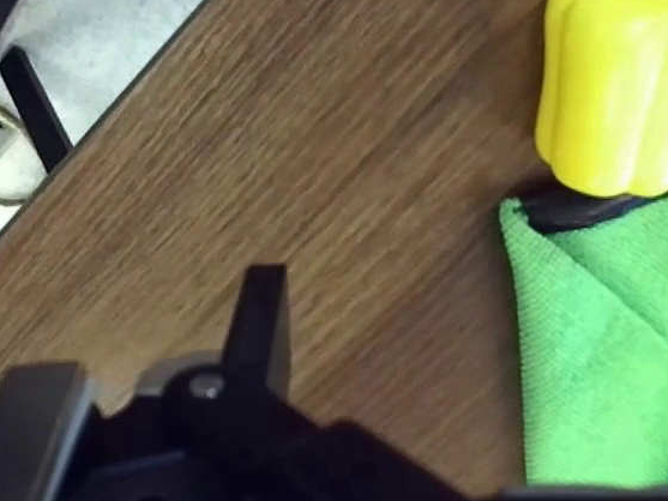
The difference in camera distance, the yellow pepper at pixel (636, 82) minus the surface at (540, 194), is -39 mm.
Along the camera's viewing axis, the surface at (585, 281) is 272 mm out.
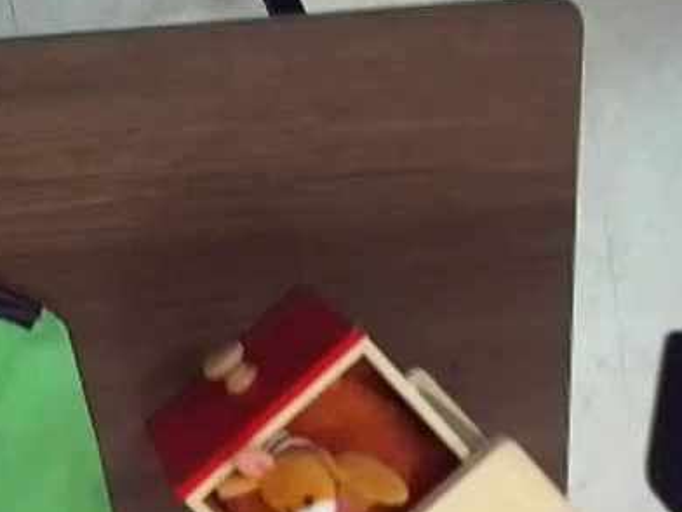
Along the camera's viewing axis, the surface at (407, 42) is 652 mm out.
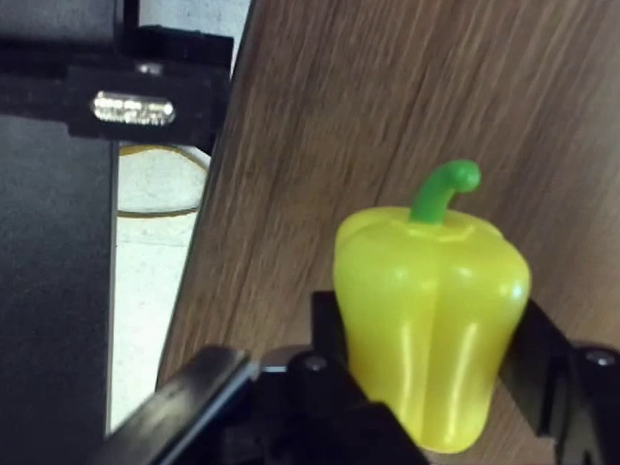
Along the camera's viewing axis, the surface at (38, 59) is 155 mm out.
